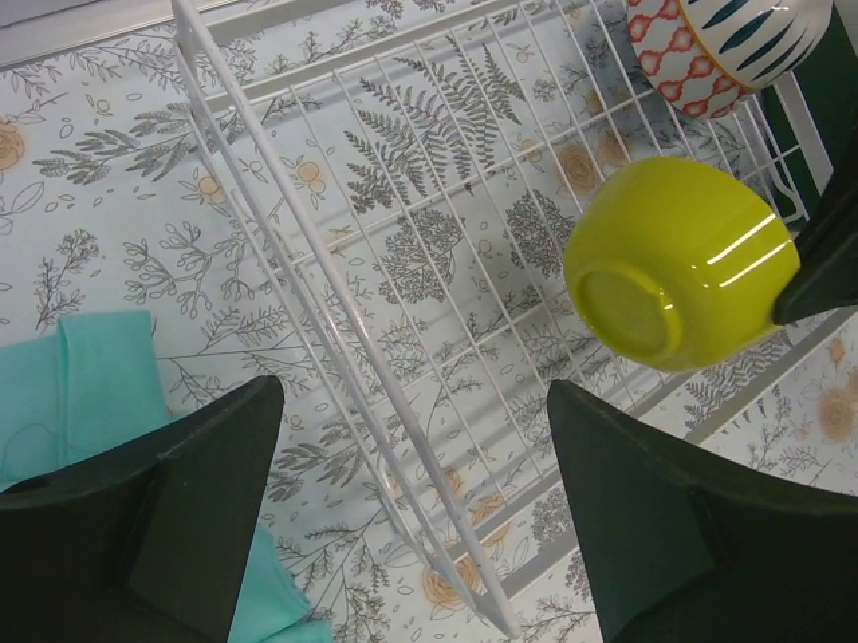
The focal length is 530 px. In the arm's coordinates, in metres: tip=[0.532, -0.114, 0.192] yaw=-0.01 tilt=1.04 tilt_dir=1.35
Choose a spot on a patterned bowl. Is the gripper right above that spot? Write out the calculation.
Patterned bowl: at (707, 52)
Spot straight below the gripper: (385, 390)
Offset right in the picture ≈ 0.214 m
Offset up in the picture ≈ 0.205 m
Picture right, in the arm's axes = (cos(yaw), sin(yaw)) = (cos(-0.01), sin(-0.01)) = (1.000, -0.010)
Picture up, in the arm's axes = (-sin(yaw), cos(yaw)) = (0.010, 1.000)
Move = offset right · picture right + offset up · picture up = 0.214 · (1.000, -0.010) + 0.205 · (0.010, 1.000) = (0.216, 0.203) m
Target = tip + move = (0.532, -0.114) + (0.216, 0.203) = (0.748, 0.089) m
Length of the move = √(0.216² + 0.203²) = 0.296 m
Lined up (within 0.02 m)? 0.296 ≥ 0.02, so no
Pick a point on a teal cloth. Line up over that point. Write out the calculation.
Teal cloth: at (82, 394)
Spot straight below the gripper: (385, 390)
Offset right in the picture ≈ -0.115 m
Offset up in the picture ≈ -0.002 m
Picture right, in the arm's axes = (cos(yaw), sin(yaw)) = (cos(-0.01), sin(-0.01)) = (1.000, -0.010)
Picture up, in the arm's axes = (-sin(yaw), cos(yaw)) = (0.010, 1.000)
Move = offset right · picture right + offset up · picture up = -0.115 · (1.000, -0.010) + (-0.002) · (0.010, 1.000) = (-0.115, -0.001) m
Target = tip + move = (0.532, -0.114) + (-0.115, -0.001) = (0.417, -0.115) m
Length of the move = √((-0.115)² + (-0.001)²) = 0.115 m
Lined up before the move (within 0.02 m)? 0.115 ≥ 0.02, so no
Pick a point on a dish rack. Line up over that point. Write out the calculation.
Dish rack: at (480, 34)
Spot straight below the gripper: (385, 390)
Offset right in the picture ≈ 0.103 m
Offset up in the picture ≈ 0.247 m
Picture right, in the arm's axes = (cos(yaw), sin(yaw)) = (cos(-0.01), sin(-0.01)) = (1.000, -0.010)
Picture up, in the arm's axes = (-sin(yaw), cos(yaw)) = (0.010, 1.000)
Move = offset right · picture right + offset up · picture up = 0.103 · (1.000, -0.010) + 0.247 · (0.010, 1.000) = (0.105, 0.246) m
Target = tip + move = (0.532, -0.114) + (0.105, 0.246) = (0.637, 0.132) m
Length of the move = √(0.105² + 0.246²) = 0.267 m
Lined up before the move (within 0.02 m)? 0.267 ≥ 0.02, so no
